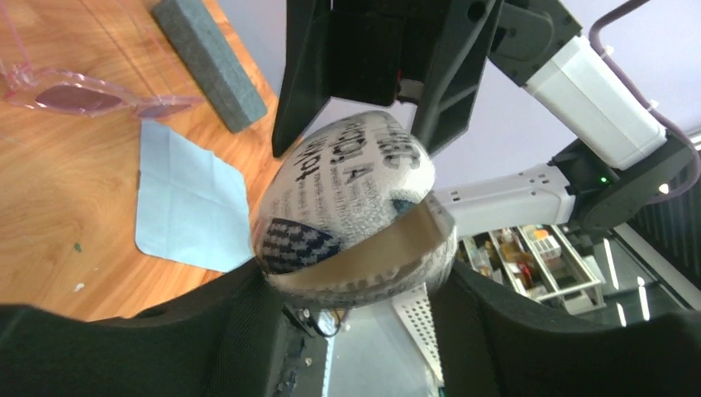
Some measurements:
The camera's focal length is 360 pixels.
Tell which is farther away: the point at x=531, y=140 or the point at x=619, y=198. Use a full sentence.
Of the point at x=531, y=140 and the point at x=619, y=198, the one with the larger depth is the point at x=531, y=140.
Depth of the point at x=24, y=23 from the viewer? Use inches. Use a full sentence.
Relative to the camera, the point at x=24, y=23 sits at a depth of 9.8 inches.
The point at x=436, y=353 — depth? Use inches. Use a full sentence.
The point at x=436, y=353 appears at a camera distance of 32.3 inches.
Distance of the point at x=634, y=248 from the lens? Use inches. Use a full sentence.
The distance from the camera to the point at x=634, y=248 comes out to 158.9 inches.
